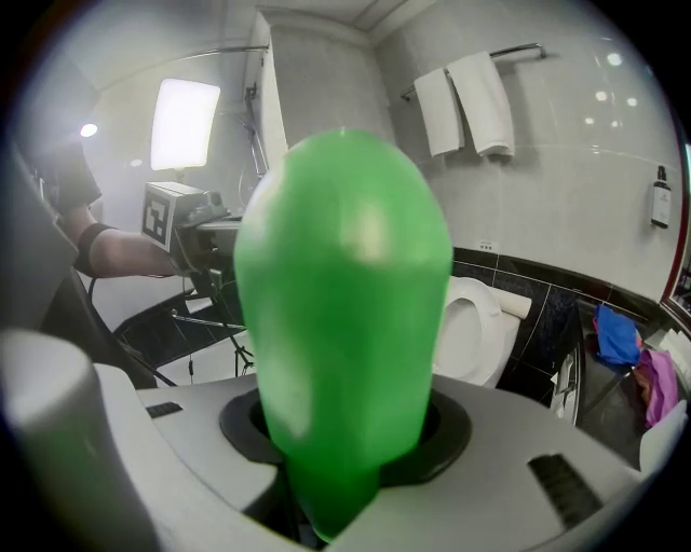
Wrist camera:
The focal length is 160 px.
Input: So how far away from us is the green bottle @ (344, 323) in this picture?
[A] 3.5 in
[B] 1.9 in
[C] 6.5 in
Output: B
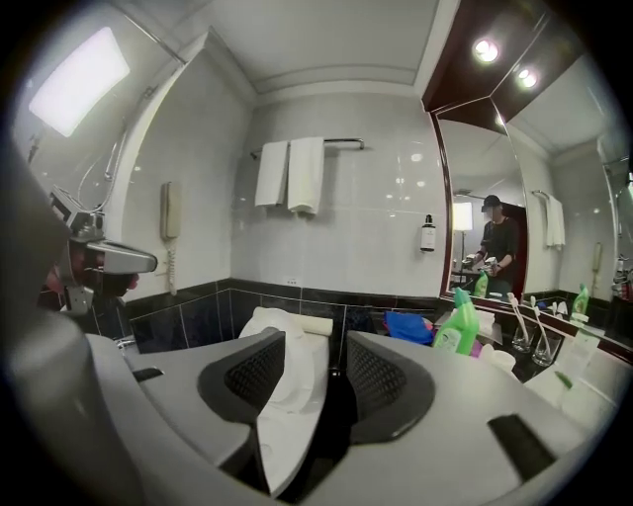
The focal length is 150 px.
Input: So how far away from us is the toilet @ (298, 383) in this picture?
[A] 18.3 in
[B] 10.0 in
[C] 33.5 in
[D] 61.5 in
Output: A
